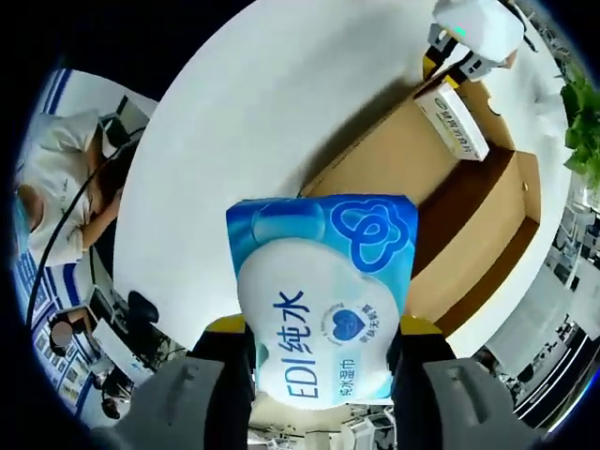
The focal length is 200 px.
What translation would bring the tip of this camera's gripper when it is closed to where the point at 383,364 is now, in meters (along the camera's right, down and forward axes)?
(0.023, 0.009, -0.053)

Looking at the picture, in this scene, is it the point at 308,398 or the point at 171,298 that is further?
the point at 171,298

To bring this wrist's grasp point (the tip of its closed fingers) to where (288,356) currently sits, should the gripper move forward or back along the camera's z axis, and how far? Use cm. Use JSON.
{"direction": "back", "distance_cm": 5.3}

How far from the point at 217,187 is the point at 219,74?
177 mm

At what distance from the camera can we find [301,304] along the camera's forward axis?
0.070m

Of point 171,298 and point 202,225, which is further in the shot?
point 171,298

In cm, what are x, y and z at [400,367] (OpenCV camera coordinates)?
(3.8, 6.0, 6.4)

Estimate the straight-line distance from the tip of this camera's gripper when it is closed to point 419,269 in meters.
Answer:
0.151

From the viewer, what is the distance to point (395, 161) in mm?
255

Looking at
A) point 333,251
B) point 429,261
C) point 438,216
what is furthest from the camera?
point 438,216

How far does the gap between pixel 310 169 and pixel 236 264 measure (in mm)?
206

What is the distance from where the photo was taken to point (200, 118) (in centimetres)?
21.9

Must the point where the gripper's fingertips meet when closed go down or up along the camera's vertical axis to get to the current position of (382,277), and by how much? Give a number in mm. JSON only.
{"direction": "up", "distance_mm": 37}

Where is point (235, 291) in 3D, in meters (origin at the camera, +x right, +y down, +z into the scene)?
(-0.132, 0.106, 0.309)

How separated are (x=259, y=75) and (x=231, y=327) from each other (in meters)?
0.292

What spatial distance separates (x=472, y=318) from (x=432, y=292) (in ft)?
1.270

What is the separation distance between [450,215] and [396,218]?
0.748ft

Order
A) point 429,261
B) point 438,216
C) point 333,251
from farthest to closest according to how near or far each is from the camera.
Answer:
point 438,216, point 429,261, point 333,251

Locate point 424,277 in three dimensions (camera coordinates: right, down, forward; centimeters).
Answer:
(14.1, 6.2, 21.9)

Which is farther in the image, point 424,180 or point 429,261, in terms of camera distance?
point 424,180

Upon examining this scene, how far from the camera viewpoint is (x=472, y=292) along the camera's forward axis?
0.836 feet

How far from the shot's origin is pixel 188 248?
28.1 cm

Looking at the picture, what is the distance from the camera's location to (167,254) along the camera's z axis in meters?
0.282

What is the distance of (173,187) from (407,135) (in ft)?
1.186

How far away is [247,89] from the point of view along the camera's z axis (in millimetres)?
213

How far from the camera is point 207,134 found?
0.229m

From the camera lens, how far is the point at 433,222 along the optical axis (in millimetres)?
247
